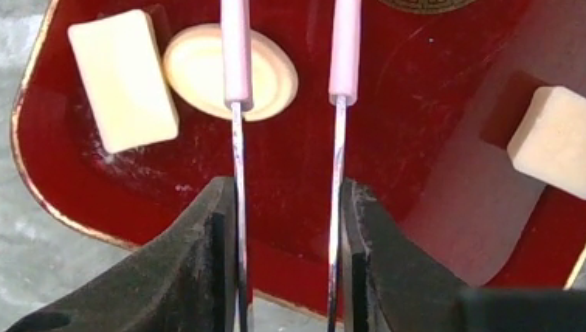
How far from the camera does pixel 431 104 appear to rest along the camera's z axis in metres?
0.204

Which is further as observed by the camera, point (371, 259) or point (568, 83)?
point (568, 83)

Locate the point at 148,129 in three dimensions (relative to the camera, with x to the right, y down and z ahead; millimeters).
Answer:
(-40, -10, 188)

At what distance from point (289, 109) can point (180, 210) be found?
0.046m

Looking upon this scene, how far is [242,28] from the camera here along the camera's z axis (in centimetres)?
14.9

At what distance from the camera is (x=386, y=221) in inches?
4.52

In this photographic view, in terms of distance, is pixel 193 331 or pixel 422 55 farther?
pixel 422 55

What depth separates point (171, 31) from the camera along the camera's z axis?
19.6 centimetres

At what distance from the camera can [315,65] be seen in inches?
7.89

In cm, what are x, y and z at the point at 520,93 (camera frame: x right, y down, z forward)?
(7.0, -2.2, 20.4)

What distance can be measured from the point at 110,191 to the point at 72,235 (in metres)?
0.023

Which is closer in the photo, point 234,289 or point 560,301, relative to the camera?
point 560,301

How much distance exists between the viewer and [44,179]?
0.191 m

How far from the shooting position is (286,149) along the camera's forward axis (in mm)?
208

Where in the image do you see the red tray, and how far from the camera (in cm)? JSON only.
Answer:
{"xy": [396, 115], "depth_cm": 20.5}

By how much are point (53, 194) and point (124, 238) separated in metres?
0.023

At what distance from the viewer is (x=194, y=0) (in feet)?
0.636
